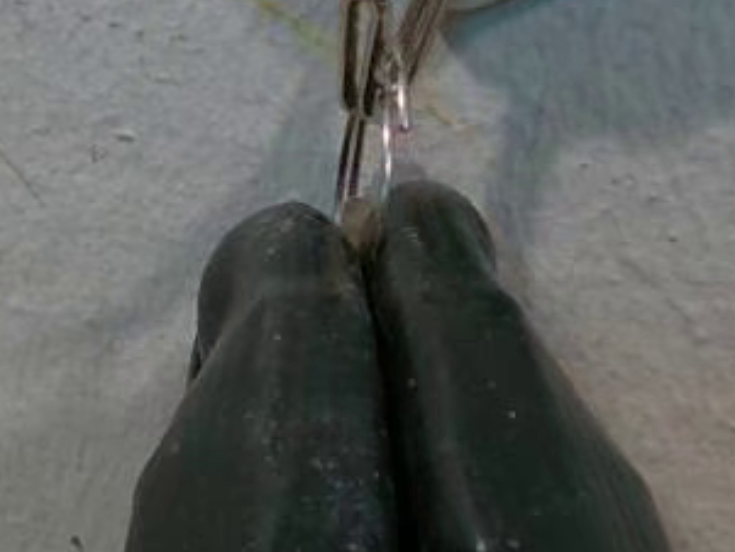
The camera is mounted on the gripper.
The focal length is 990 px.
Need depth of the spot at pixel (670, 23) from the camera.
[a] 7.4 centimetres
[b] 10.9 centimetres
b
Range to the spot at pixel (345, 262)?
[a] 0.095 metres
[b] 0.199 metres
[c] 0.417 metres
a
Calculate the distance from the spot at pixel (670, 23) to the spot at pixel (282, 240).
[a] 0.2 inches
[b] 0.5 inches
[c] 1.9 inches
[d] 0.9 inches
c
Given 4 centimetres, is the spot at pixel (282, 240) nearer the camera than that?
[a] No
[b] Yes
a
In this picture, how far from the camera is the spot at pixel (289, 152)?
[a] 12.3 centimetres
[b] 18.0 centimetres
a
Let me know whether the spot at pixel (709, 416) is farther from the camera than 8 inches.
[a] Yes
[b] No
b
